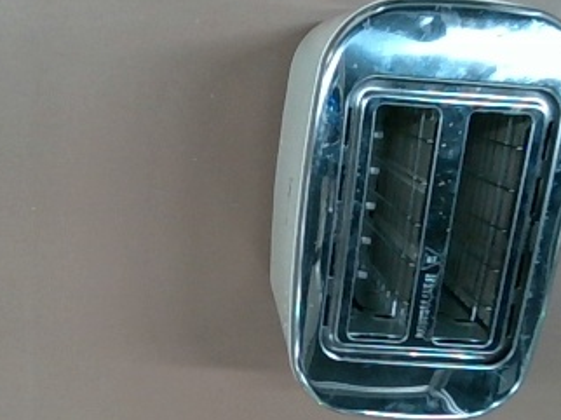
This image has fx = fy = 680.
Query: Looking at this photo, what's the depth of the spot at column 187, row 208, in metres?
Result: The camera is 0.562 metres from the spot at column 187, row 208.
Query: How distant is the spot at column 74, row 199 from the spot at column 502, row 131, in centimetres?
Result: Around 33.3 centimetres, point to point.
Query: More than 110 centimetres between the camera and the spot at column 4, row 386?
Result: No
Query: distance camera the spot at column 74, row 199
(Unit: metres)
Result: Its depth is about 0.551 metres.
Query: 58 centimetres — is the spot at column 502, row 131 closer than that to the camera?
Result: Yes
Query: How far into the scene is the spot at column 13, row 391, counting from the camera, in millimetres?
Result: About 580 millimetres.
